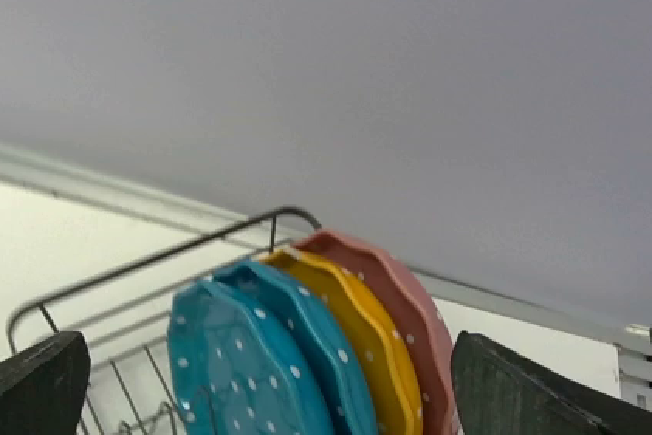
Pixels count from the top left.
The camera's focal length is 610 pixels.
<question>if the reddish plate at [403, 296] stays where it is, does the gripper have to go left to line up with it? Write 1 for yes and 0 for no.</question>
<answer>0</answer>
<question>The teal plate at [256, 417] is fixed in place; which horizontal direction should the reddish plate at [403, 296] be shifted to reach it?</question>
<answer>left</answer>
